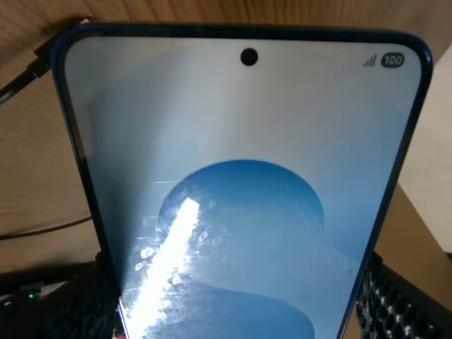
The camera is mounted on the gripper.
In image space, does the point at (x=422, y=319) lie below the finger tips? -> Yes.
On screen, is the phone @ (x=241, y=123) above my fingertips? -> Yes.
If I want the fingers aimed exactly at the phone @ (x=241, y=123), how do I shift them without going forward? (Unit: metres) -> 0.001 m right; 0.052 m up.
